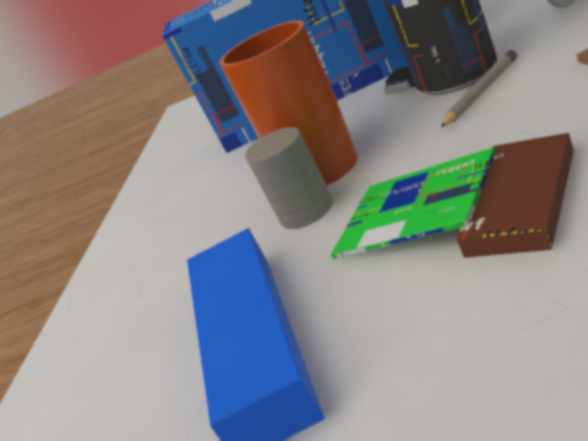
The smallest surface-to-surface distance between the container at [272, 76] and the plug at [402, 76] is 3.1 inches.
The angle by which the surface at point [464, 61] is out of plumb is 0 deg.
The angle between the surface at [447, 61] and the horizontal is 90 deg.
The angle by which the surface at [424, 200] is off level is 8 deg.
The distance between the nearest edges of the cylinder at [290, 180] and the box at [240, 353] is 1.2 inches.
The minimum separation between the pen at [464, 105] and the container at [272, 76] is 2.5 inches.
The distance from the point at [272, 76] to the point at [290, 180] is 2.7 inches.
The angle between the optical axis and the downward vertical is 64 deg.
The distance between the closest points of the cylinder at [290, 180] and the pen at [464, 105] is 3.6 inches.
